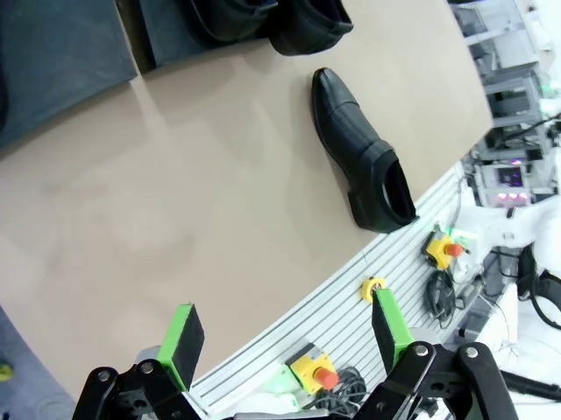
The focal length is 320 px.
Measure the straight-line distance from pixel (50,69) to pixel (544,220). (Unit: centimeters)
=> Approx. 102.5 centimeters
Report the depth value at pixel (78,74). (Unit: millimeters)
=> Approx. 247 millimeters
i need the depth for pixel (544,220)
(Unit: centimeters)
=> Approx. 64.0 centimeters
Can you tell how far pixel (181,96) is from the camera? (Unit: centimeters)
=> Approx. 37.1 centimeters
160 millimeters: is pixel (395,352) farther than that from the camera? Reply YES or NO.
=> NO
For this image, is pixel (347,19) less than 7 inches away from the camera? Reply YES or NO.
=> NO
